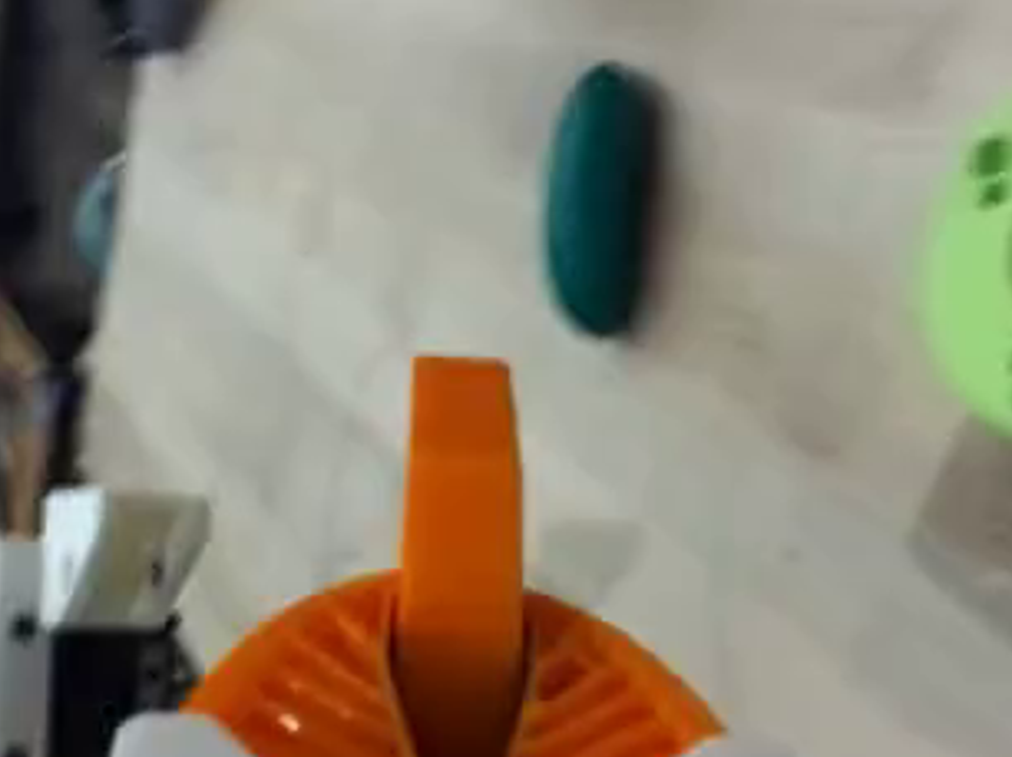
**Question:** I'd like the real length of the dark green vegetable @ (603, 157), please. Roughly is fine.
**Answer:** Around 3 inches, longest side.

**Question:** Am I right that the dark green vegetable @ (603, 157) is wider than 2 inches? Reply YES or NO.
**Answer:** NO

